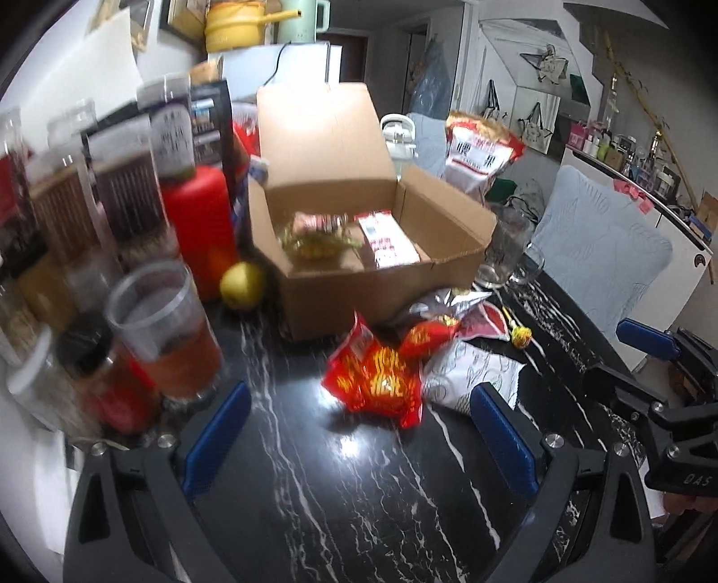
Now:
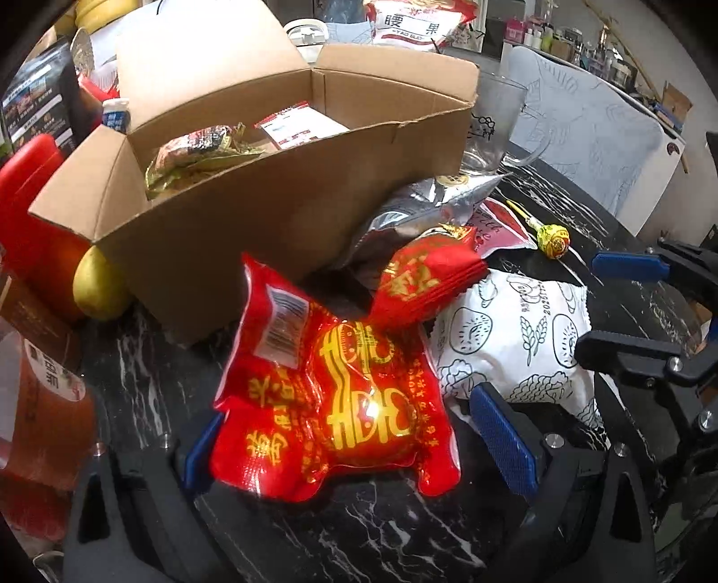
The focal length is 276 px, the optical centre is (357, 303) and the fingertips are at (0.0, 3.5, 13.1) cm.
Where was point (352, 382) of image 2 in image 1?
[384, 371]
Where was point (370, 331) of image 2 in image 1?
[397, 354]
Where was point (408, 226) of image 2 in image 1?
[427, 313]
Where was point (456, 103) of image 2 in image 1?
[477, 243]
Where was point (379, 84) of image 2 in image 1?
[437, 212]
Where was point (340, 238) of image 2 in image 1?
[392, 311]
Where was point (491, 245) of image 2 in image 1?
[476, 333]
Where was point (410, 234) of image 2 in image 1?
[427, 317]
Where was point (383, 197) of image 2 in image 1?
[421, 294]
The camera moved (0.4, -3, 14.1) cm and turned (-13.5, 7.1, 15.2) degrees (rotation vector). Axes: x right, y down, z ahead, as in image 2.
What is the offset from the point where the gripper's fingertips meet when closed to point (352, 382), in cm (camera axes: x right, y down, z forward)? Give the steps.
Match in image 1: (384, 371)
Lens distortion: small
Corrected for the turn = (384, 371) rotated by (13.5, -7.1, -15.2) degrees = (358, 300)
Disparity in y = 300 - 382 = -82 px
Pixels from centre = 300 - 303 = -3 px
Depth = (focal length * move down - pixels from centre * move ahead) / disparity = (276 * (-3) - (-3) * 14.1) / (-82) = (-828 - (-42.3)) / (-82) = -785.7 / (-82) = 9.6 cm
Right of the camera = (x - centre x) * depth / focal length = (352 - 357) * 9.6 / 276 = -0.2 cm
Down from the camera = (y - centre y) * depth / focal length = (382 - 303) * 9.6 / 276 = 2.7 cm
Offset = (right, down, depth) - fingertips = (-0.2, 2.7, 9.6) - (0.0, 3.5, 13.1) = (-0.2, -0.8, -3.5) cm
Between the fingers? maybe
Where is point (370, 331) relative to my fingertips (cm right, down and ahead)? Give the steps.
Match in image 1: (397, 354)
Lens distortion: small
Corrected for the turn = (397, 354) rotated by (13.5, -7.1, -15.2) degrees = (366, 281)
Disparity in y = 281 - 331 = -50 px
Pixels from centre = 281 - 303 = -22 px
Depth = (focal length * move down - pixels from centre * move ahead) / disparity = (276 * (-3) - (-22) * 14.1) / (-50) = (-828 - (-310.2)) / (-50) = -517.8 / (-50) = 10.4 cm
Right of the camera = (x - centre x) * depth / focal length = (370 - 357) * 10.4 / 276 = 0.5 cm
Down from the camera = (y - centre y) * depth / focal length = (331 - 303) * 10.4 / 276 = 1.1 cm
Offset = (right, down, depth) - fingertips = (0.5, 1.1, 10.4) - (0.0, 3.5, 13.1) = (0.5, -2.4, -2.7) cm
Between the fingers? no
